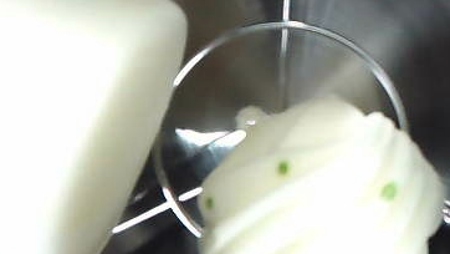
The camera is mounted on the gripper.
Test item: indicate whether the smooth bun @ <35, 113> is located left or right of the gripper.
left
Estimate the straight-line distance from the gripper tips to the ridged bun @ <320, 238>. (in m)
0.02 m
